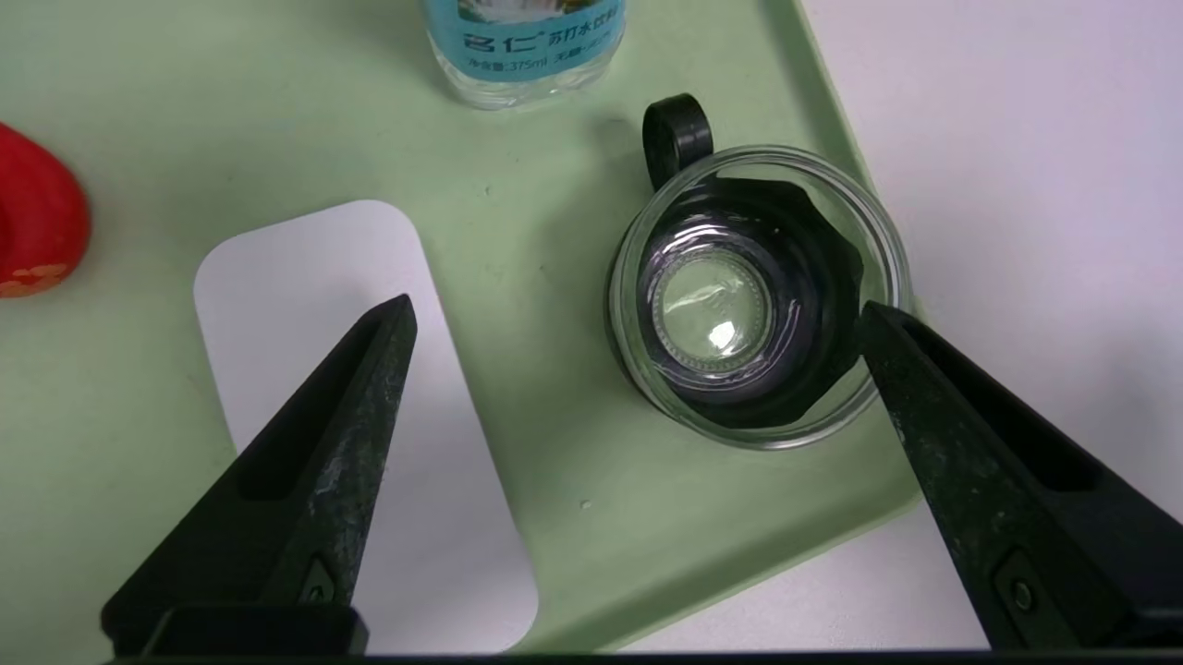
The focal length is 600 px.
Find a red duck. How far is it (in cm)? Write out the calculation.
Pixel: (36, 226)
Edges: (45, 149), (45, 290)
Span in the image = 290 - 149 = 141 px
Actual span: about 3.9 cm
Depth = focal length * actual span / span in the image = 600 * 3.9 / 141 = 16.6 cm
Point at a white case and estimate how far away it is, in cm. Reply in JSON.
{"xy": [434, 493], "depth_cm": 15.5}
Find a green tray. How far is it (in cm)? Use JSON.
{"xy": [554, 186], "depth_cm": 19.3}
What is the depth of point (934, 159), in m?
0.212
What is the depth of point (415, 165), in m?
0.188
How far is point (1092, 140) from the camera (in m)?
0.220
